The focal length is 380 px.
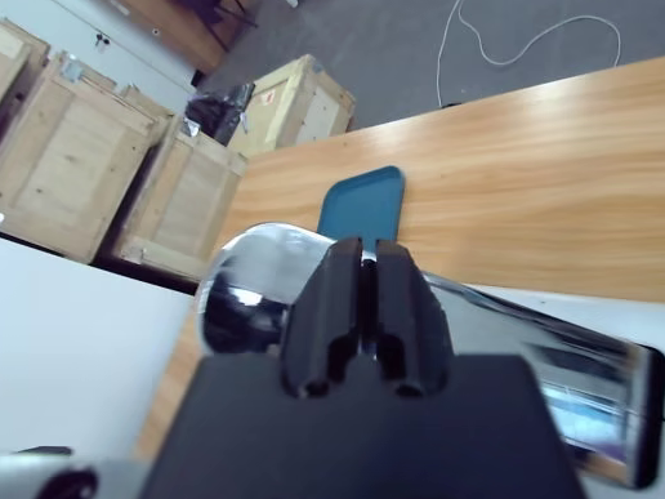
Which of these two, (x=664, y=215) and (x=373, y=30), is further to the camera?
(x=373, y=30)

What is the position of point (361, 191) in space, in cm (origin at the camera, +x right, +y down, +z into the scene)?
(4.8, -9.4, 62.6)

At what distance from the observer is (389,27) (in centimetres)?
220.8

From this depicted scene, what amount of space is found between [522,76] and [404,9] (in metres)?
1.07

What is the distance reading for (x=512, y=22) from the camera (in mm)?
1558

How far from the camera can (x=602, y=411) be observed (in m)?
0.13

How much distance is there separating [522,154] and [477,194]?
6.8cm

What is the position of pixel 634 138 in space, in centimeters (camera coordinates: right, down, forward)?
(30.0, -11.1, 35.9)

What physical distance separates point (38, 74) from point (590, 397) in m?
1.42

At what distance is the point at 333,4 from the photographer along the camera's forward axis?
286.0cm

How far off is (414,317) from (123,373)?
93.6 cm

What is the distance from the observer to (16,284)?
75.1cm

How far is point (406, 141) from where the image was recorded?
1.958 feet

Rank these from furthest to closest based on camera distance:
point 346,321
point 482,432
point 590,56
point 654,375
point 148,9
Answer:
point 148,9 > point 590,56 > point 654,375 > point 346,321 > point 482,432

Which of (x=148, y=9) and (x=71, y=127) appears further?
(x=148, y=9)

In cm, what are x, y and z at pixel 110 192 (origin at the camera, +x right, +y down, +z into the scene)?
(-63.1, -16.0, 116.2)

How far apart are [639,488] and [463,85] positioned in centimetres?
175.7

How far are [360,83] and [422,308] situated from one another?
2.34 meters

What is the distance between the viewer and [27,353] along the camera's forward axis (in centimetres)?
75.6

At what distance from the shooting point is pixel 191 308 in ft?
3.02

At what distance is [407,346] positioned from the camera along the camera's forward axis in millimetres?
66

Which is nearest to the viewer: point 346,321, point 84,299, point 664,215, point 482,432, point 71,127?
point 482,432

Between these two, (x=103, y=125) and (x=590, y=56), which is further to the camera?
(x=590, y=56)
